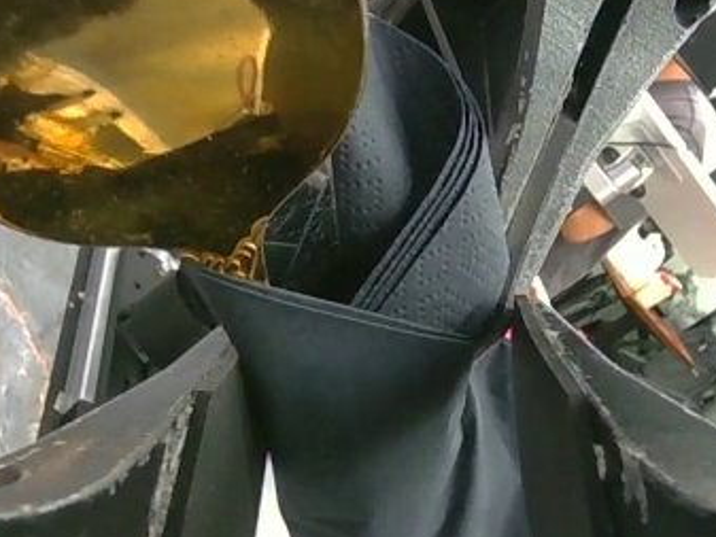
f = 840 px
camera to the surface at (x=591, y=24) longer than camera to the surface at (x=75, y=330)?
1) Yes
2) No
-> 2
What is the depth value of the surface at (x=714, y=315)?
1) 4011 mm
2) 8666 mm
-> 1
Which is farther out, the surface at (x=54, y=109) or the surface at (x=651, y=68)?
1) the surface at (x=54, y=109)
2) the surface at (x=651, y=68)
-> 2
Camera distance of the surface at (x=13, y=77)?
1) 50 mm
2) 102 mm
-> 2
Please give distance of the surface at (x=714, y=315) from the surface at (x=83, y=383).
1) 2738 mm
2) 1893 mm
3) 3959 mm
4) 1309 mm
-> 3
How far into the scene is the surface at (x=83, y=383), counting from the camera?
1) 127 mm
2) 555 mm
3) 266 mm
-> 2
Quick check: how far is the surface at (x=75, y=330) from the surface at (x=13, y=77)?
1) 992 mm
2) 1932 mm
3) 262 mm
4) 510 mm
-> 4
